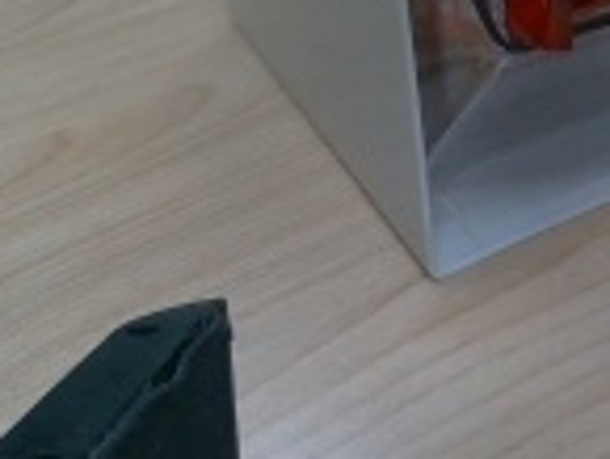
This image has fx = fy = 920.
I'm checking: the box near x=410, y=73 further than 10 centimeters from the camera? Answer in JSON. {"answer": true}
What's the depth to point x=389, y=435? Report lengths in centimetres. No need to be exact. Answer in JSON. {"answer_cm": 20}
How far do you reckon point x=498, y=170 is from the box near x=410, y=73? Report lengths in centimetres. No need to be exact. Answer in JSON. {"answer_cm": 7}
